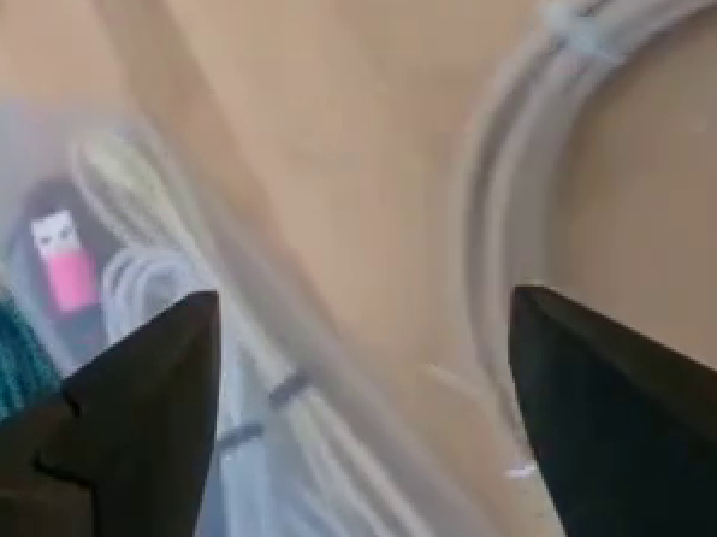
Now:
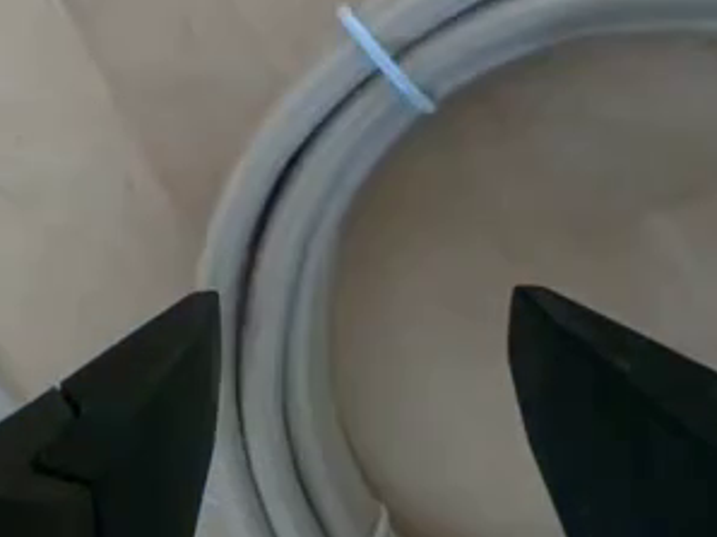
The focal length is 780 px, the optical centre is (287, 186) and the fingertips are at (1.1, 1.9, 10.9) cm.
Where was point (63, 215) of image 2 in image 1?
[354, 176]
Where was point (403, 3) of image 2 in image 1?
out of view
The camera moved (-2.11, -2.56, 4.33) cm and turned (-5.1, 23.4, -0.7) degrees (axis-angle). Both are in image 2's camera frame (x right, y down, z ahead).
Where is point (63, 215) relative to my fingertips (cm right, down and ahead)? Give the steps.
In image 1: (354, 176)
Lens distortion: small
Corrected for the turn = (354, 176) rotated by (5.1, -23.4, 0.7) degrees = (26, 102)
Parallax in y = 102 - 215 = -113 px
Pixels from centre = 102 - 186 = -84 px
Depth = (focal length * move down - pixels from centre * move ahead) / parallax = (780 * (-2.56) - (-84) * 4.33) / (-113) = (-1996.8 - (-363.72)) / (-113) = -1633.08 / (-113) = 14.5 cm
Right of the camera = (x - centre x) * depth / focal length = (63 - 287) * 14.5 / 780 = -4.2 cm
Down from the camera = (y - centre y) * depth / focal length = (215 - 186) * 14.5 / 780 = 0.5 cm
Offset = (right, down, depth) - fingertips = (-4.2, 0.5, 14.5) - (1.1, 1.9, 10.9) = (-5.3, -1.4, 3.6) cm
Would the fingertips close on that exact spot? no
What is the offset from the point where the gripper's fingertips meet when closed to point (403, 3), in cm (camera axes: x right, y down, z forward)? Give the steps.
In image 1: out of view, so can't triangulate
Depth by eye ≈ 10.8 cm
Right of the camera = (x - centre x) * depth / focal length = (403 - 287) * 10.8 / 780 = 1.6 cm
Down from the camera = (y - centre y) * depth / focal length = (3 - 186) * 10.8 / 780 = -2.5 cm
Offset = (right, down, depth) - fingertips = (1.6, -2.5, 10.8) - (1.1, 1.9, 10.9) = (0.5, -4.4, -0.1) cm
Would the fingertips close on that exact spot? no
